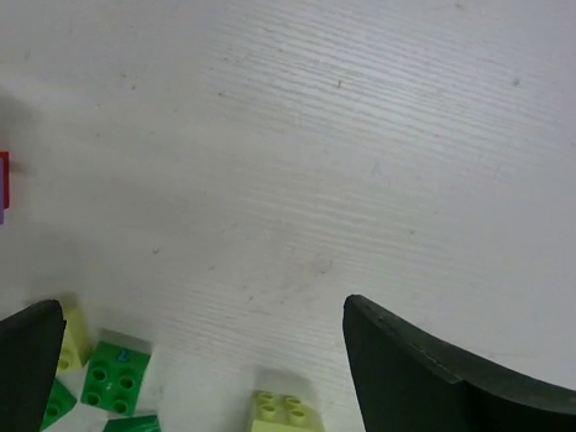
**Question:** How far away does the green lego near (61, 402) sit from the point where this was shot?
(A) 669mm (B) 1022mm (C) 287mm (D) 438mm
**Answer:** (C)

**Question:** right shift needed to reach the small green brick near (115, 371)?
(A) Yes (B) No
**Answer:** (B)

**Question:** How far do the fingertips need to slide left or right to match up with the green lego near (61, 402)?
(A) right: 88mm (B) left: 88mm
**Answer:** (B)

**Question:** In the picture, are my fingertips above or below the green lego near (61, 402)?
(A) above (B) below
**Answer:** (A)

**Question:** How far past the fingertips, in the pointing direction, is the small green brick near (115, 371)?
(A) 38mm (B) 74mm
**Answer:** (A)

